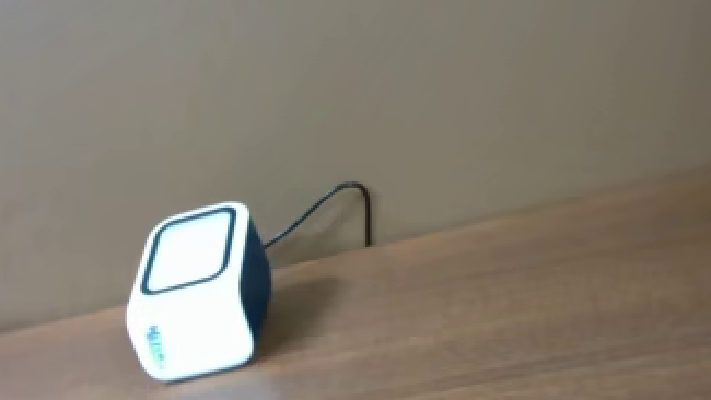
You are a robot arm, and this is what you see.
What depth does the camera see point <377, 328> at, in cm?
51.4 centimeters

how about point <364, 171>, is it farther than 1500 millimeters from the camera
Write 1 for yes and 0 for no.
0

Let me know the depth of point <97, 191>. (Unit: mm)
680 millimeters

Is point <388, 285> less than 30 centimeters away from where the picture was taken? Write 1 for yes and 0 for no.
0

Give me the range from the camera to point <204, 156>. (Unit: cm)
65.0 centimeters

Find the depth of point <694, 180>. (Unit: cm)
56.7 centimeters

